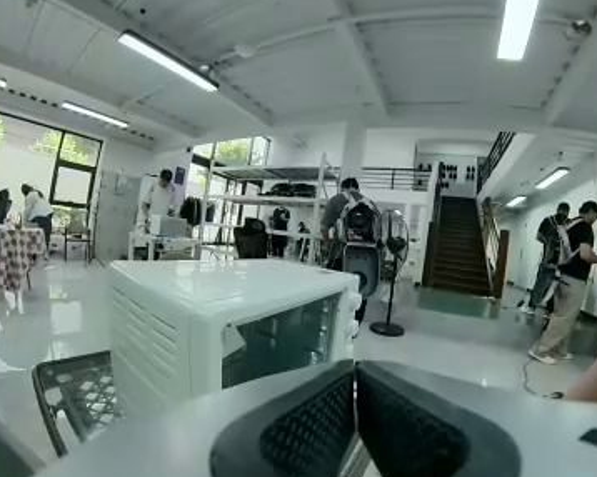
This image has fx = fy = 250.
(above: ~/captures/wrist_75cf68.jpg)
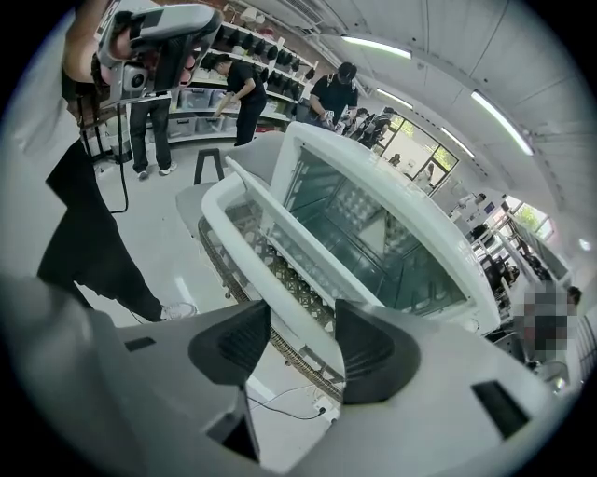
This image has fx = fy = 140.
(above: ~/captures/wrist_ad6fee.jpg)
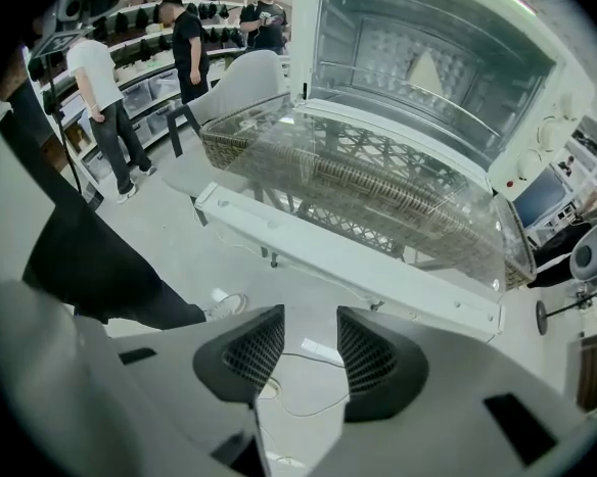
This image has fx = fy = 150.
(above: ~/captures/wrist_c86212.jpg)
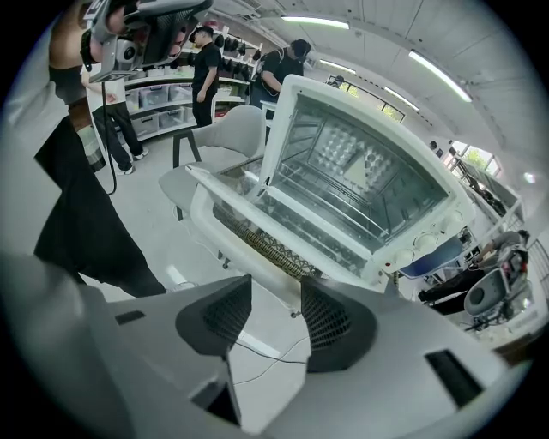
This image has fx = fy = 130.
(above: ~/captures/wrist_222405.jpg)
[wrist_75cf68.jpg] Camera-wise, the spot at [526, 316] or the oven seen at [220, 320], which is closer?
the oven seen at [220, 320]
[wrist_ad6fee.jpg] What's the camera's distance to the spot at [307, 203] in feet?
about 1.2 feet
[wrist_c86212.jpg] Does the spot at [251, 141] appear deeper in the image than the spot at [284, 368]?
no
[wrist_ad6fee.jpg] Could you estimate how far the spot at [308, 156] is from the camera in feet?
about 0.7 feet
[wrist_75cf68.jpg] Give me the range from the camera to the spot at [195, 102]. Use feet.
about 12.5 feet
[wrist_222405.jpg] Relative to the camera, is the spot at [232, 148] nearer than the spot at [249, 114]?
no
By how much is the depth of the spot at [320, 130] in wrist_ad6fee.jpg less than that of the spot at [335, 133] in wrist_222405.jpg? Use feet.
0.6 feet
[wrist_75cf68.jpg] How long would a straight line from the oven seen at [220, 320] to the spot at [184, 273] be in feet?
about 0.6 feet
